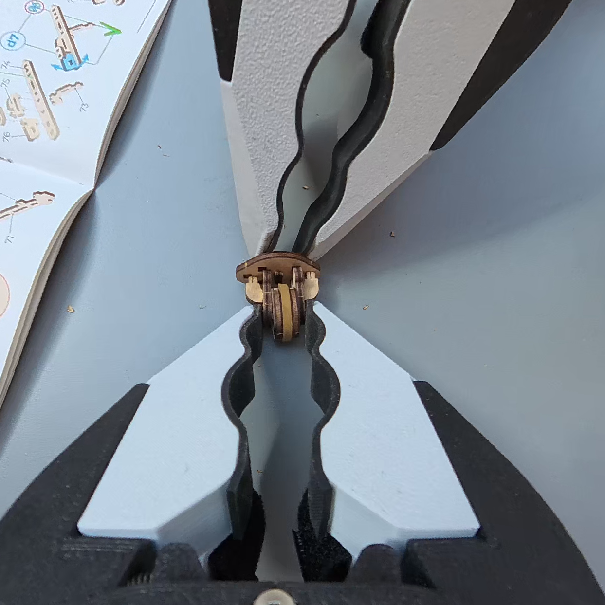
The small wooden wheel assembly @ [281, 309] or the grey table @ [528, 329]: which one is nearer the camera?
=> That's the small wooden wheel assembly.
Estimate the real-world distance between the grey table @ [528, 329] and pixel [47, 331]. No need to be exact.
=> That's roughly 0.20 m.
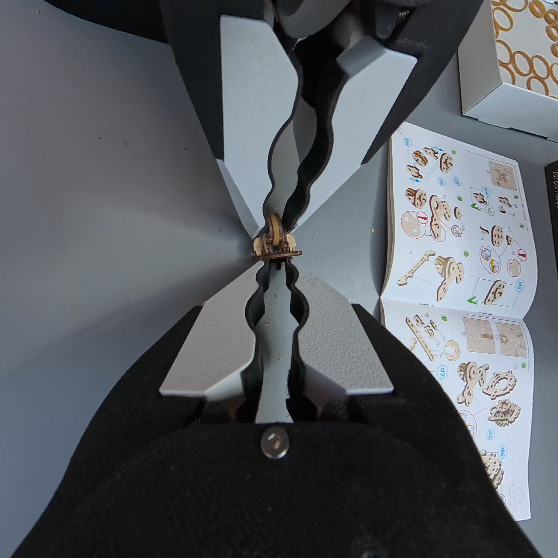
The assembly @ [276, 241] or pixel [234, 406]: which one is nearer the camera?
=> That's pixel [234, 406].
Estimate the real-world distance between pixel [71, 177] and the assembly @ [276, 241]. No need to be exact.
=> That's roughly 0.13 m.
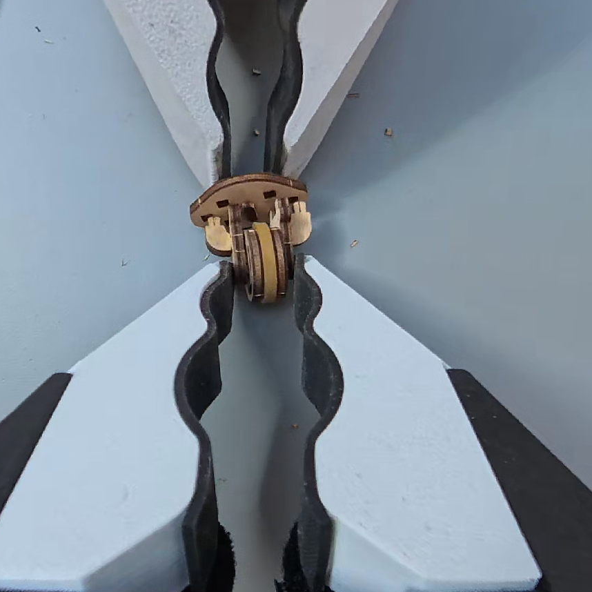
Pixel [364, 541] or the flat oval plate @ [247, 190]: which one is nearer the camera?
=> That's pixel [364, 541].
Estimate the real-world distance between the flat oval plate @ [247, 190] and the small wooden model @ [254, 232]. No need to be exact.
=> That's roughly 0.01 m.
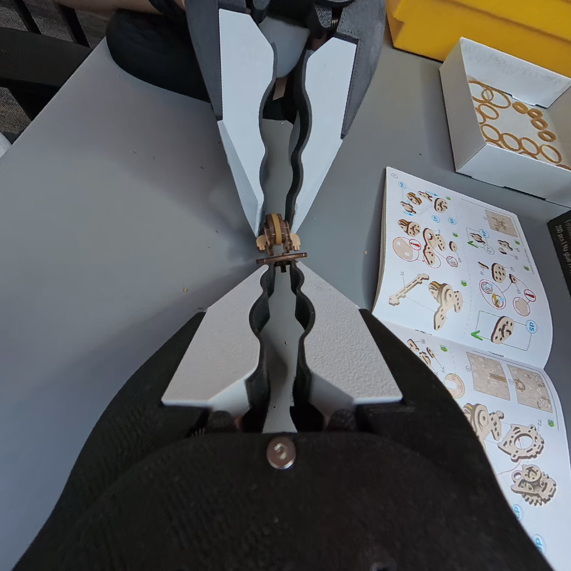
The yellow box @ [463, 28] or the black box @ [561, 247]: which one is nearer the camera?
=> That's the black box.
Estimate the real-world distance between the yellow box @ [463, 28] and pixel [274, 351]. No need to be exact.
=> That's roughly 0.44 m.
